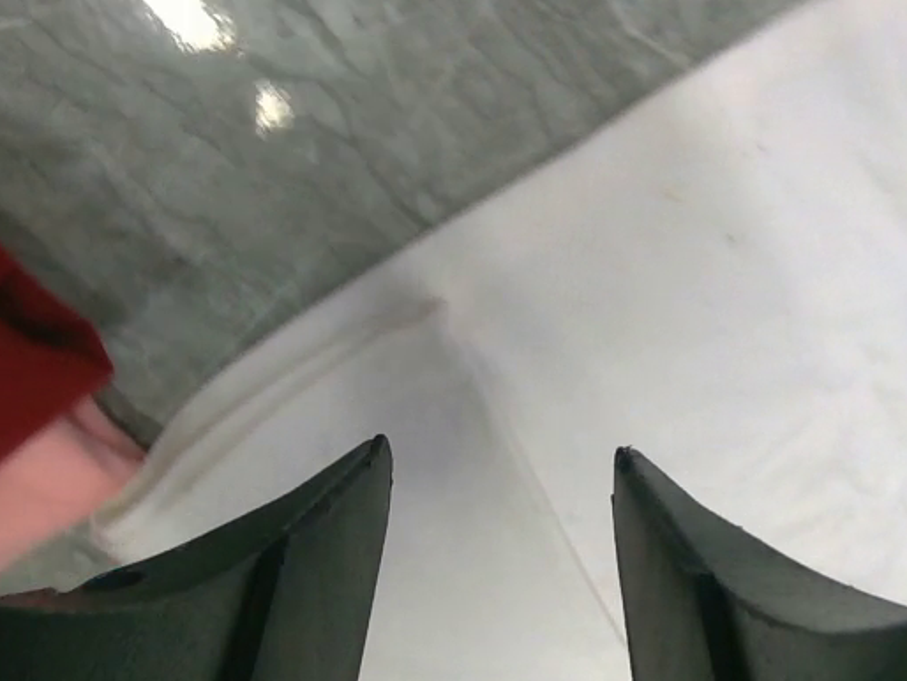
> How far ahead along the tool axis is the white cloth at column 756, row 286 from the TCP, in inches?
4.9
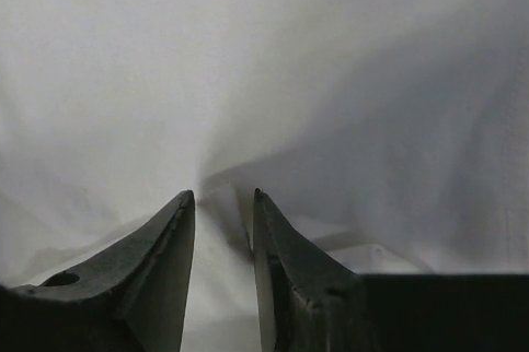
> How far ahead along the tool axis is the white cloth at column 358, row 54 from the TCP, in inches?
0.9
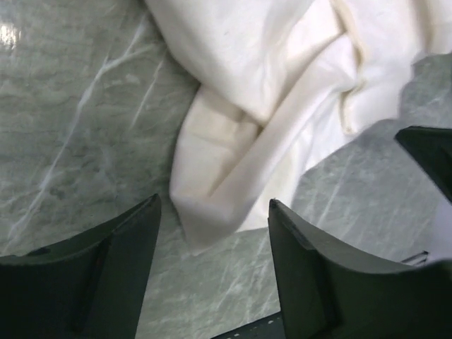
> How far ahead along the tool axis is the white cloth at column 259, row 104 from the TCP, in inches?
2.8
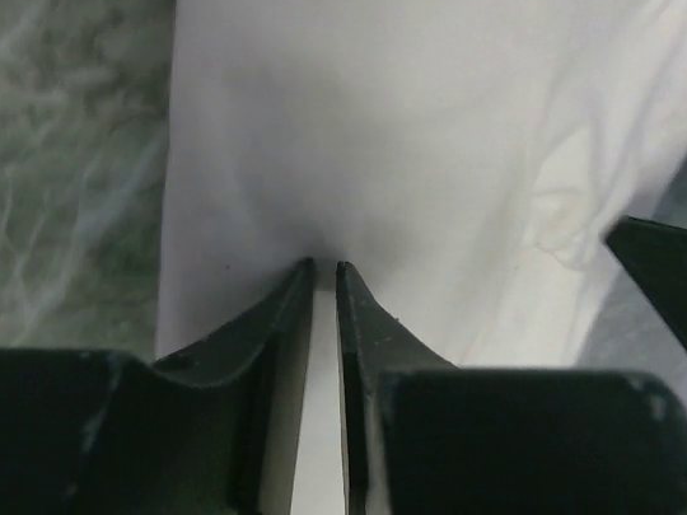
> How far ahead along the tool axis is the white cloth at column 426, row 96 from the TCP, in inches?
1.2
